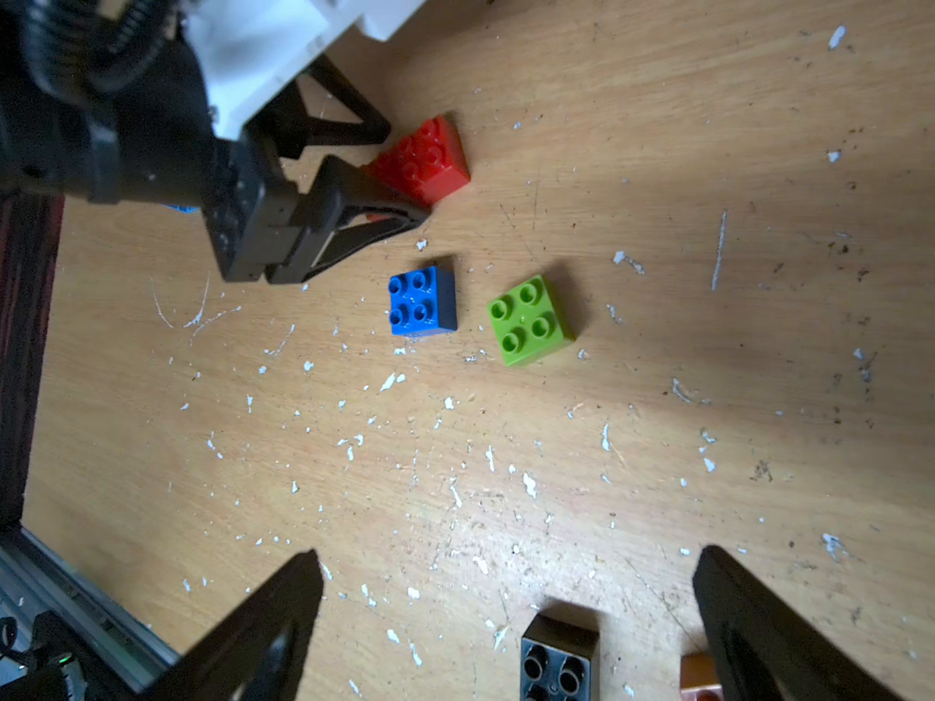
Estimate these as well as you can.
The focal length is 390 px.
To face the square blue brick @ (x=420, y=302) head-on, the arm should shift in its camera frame up.
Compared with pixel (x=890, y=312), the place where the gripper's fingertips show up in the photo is lower.
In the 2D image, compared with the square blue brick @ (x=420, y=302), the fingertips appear lower.
